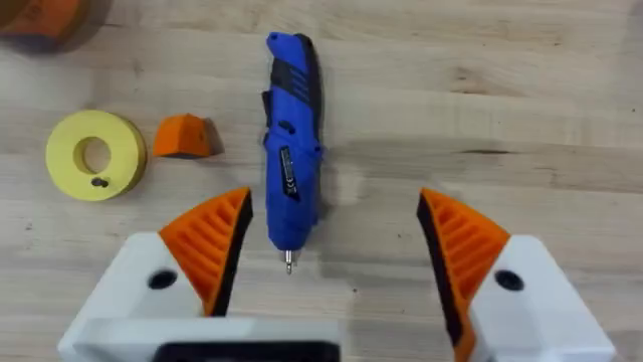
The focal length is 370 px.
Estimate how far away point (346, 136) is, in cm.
37.6
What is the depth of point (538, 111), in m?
0.379
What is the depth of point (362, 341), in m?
0.380
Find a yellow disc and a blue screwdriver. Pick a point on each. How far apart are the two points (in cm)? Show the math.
Yellow disc: at (87, 125), depth ≈ 35.7 cm
Blue screwdriver: at (293, 106), depth ≈ 33.8 cm
Offset across the image ≈ 20.3 cm
Depth offset = 35.7 - 33.8 = 1.9 cm
Total distance = √(offset across the image² + depth offset²) = √(20.3² + 1.9²) = 20.4 cm
